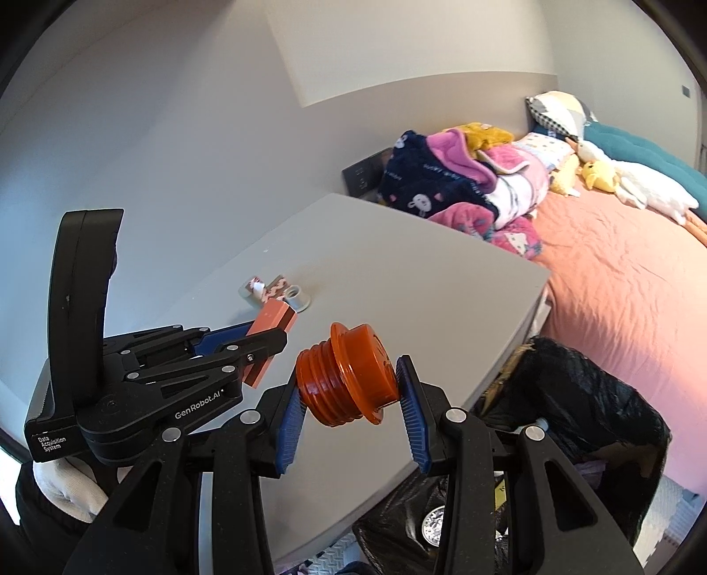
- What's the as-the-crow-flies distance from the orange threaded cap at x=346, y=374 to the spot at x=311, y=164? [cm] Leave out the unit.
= 56.1
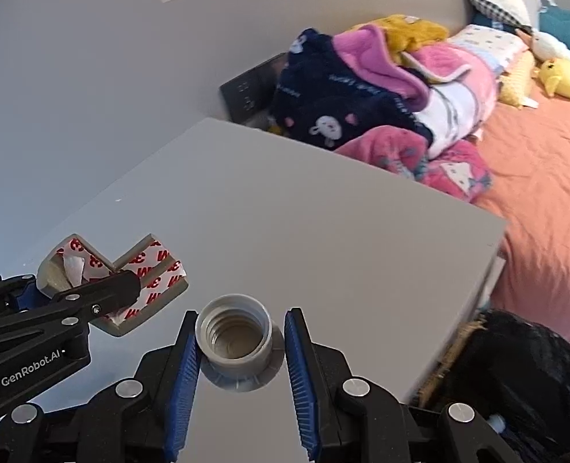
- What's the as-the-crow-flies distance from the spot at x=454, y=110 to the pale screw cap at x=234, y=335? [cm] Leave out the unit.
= 70.9
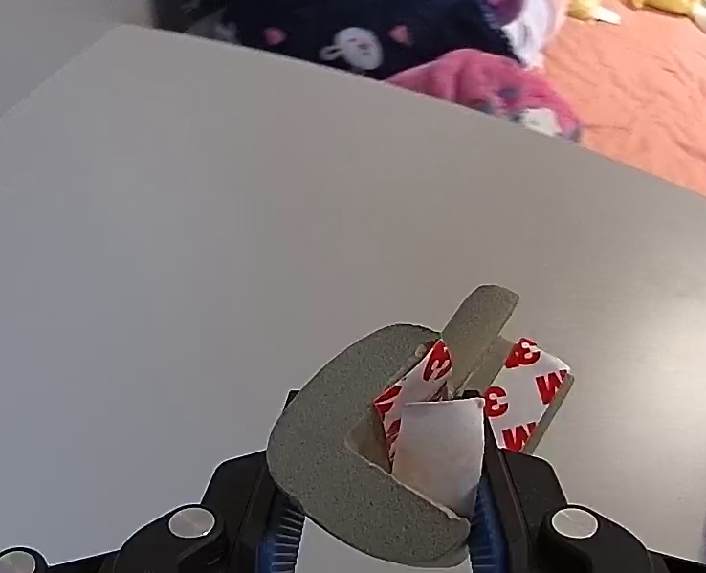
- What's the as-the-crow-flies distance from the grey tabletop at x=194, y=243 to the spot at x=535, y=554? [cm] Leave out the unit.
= 25.6
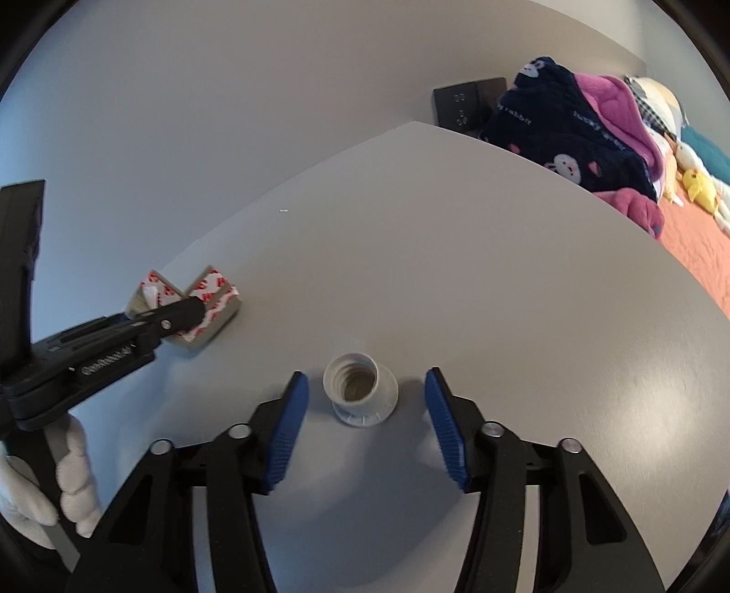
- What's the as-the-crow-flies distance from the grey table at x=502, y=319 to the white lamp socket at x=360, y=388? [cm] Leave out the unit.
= 8.3
